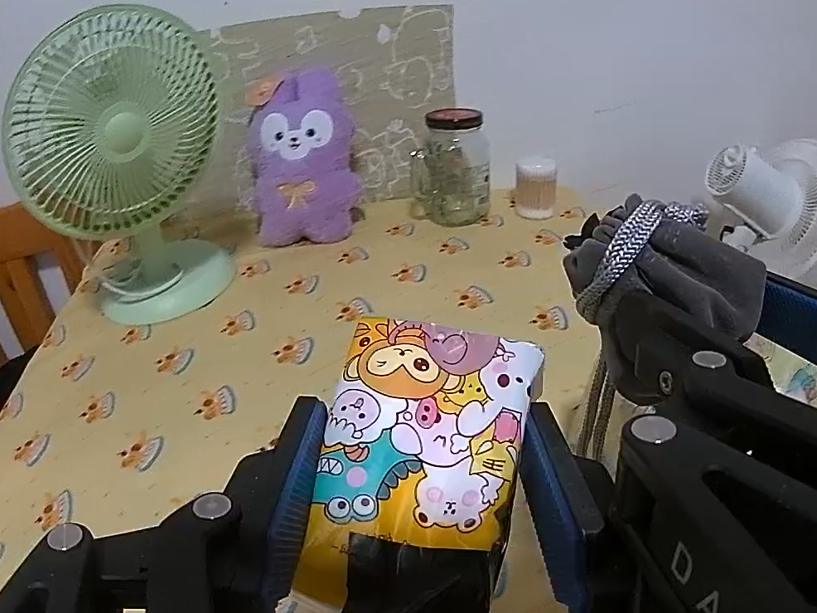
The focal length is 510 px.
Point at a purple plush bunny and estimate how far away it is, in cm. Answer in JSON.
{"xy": [302, 164], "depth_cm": 59.0}
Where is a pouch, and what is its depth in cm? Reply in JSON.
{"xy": [670, 264], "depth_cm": 12.9}
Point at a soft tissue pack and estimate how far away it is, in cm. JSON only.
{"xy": [430, 446], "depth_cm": 10.6}
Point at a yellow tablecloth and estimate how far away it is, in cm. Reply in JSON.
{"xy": [148, 388], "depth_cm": 40.1}
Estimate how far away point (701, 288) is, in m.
0.122
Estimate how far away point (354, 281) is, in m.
0.544
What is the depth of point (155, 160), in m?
0.404
